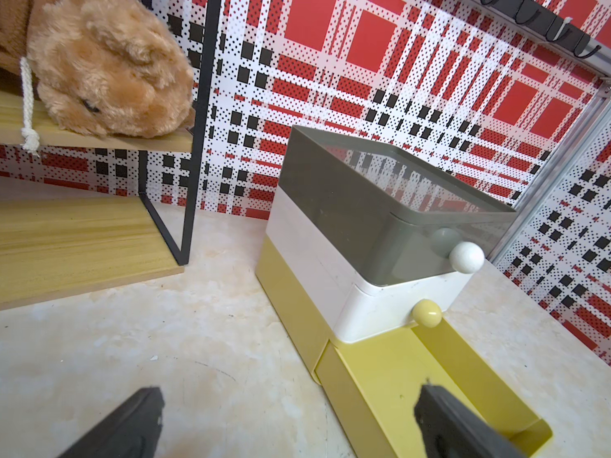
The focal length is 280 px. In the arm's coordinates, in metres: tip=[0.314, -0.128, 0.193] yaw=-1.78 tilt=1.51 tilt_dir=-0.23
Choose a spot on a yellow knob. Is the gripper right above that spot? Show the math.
Yellow knob: pixel (426, 312)
Spot straight below the gripper: below the image
Gap right in the image ≈ 0.171 m
Gap up in the image ≈ 0.161 m
Image right, in the arm's axes = (cos(yaw), sin(yaw)) = (cos(-1.78), sin(-1.78)) = (-0.208, -0.978)
Image up, in the arm's axes = (-sin(yaw), cos(yaw)) = (0.978, -0.208)
Move = gap right · image right + gap up · image up = 0.171 · (-0.208, -0.978) + 0.161 · (0.978, -0.208) = (0.122, -0.201) m
Goal = tip + move = (0.314, -0.128) + (0.122, -0.201) = (0.436, -0.329) m
Length of the move = √(0.122² + (-0.201)²) = 0.235 m
Lined up (within 0.02 m)? 0.235 ≥ 0.02, so no
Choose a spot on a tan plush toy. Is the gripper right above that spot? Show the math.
Tan plush toy: pixel (110, 66)
Spot straight below the gripper: below the image
Gap right in the image ≈ -0.151 m
Gap up in the image ≈ 0.182 m
Image right, in the arm's axes = (cos(yaw), sin(yaw)) = (cos(-1.78), sin(-1.78)) = (-0.208, -0.978)
Image up, in the arm's axes = (-sin(yaw), cos(yaw)) = (0.978, -0.208)
Move = gap right · image right + gap up · image up = -0.151 · (-0.208, -0.978) + 0.182 · (0.978, -0.208) = (0.209, 0.110) m
Goal = tip + move = (0.314, -0.128) + (0.209, 0.110) = (0.523, -0.018) m
Length of the move = √(0.209² + 0.110²) = 0.236 m
Lined up (within 0.02 m)? 0.236 ≥ 0.02, so no
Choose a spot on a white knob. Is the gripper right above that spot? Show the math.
White knob: pixel (467, 256)
Spot straight below the gripper: below the image
Gap right in the image ≈ 0.170 m
Gap up in the image ≈ 0.157 m
Image right, in the arm's axes = (cos(yaw), sin(yaw)) = (cos(-1.78), sin(-1.78)) = (-0.208, -0.978)
Image up, in the arm's axes = (-sin(yaw), cos(yaw)) = (0.978, -0.208)
Move = gap right · image right + gap up · image up = 0.170 · (-0.208, -0.978) + 0.157 · (0.978, -0.208) = (0.118, -0.199) m
Goal = tip + move = (0.314, -0.128) + (0.118, -0.199) = (0.432, -0.327) m
Length of the move = √(0.118² + (-0.199)²) = 0.231 m
Lined up (within 0.02 m)? 0.231 ≥ 0.02, so no
